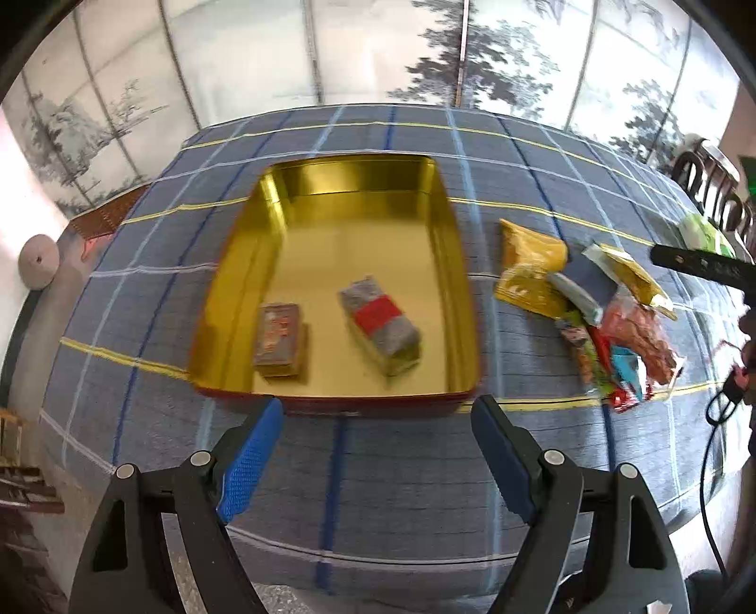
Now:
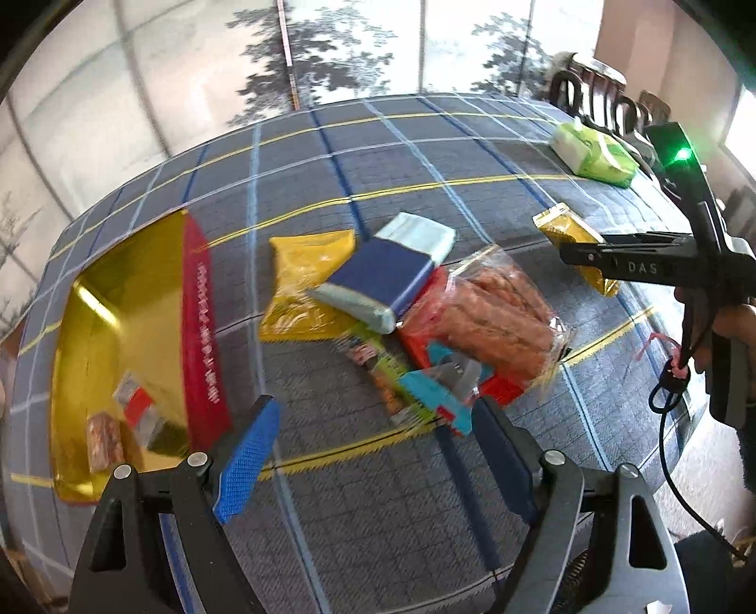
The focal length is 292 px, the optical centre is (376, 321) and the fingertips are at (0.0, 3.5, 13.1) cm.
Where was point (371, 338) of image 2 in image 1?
[581, 325]
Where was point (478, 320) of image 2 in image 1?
[643, 336]
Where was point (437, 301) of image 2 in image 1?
[621, 314]
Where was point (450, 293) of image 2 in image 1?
[629, 313]
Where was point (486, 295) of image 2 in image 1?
[648, 321]
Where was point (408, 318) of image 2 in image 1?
[603, 320]
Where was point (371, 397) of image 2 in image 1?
[569, 368]
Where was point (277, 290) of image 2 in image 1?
[515, 262]
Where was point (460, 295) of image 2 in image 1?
[635, 316]
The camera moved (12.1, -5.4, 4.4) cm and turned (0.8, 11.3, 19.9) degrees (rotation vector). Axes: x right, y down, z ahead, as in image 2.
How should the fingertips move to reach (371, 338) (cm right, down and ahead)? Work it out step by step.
Match in image 1: (581, 325)
Lens distortion: too large to triangulate
Estimated depth ≈ 18.0 cm
Right of the camera = (x - centre x) × depth / focal length = (371 - 376) × 18.0 / 292 = -0.3 cm
Down from the camera = (y - centre y) × depth / focal length = (338 - 321) × 18.0 / 292 = 1.0 cm
From the fingertips = (right, down, depth) - fingertips = (-0.3, 1.0, 18.0) - (0.0, 3.5, 13.1) = (-0.3, -2.5, 4.9) cm
Between the fingers? no
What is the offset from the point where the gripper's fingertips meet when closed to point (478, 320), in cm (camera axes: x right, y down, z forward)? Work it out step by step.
Match in image 1: (643, 336)
Lens distortion: too large to triangulate
Estimated depth ≈ 16.4 cm
Right of the camera ≈ 6.0 cm
Down from the camera ≈ -0.1 cm
From the fingertips = (right, down, depth) - fingertips = (6.0, -0.1, 16.4) - (0.0, 3.5, 13.1) = (6.0, -3.6, 3.3) cm
Between the fingers? no
